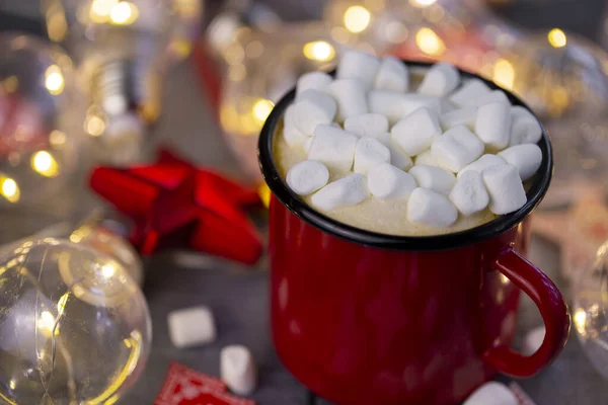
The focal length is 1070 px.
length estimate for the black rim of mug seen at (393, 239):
7.8 cm
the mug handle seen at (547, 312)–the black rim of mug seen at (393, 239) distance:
5.1 cm
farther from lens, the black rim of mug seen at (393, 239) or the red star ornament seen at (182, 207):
the red star ornament
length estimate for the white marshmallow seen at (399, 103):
2.2 cm
